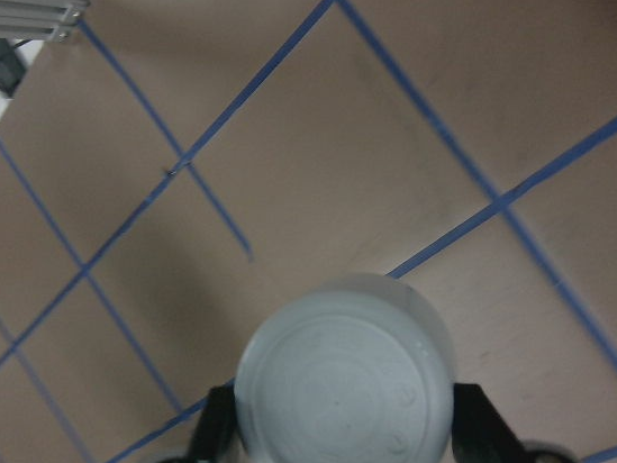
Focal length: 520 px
**Question:** Please report the distance between the lens and point [20, 270]. Report lengths in inches.
**Answer:** about 30.6 in

**Question:** From this vantage point, how far off is point [432, 37], in inches?
**Answer:** about 17.5 in

**Question:** Tell me whether point [556, 96] is closer to the camera than point [177, 69]. Write 1 for yes and 0 for no.
**Answer:** 1

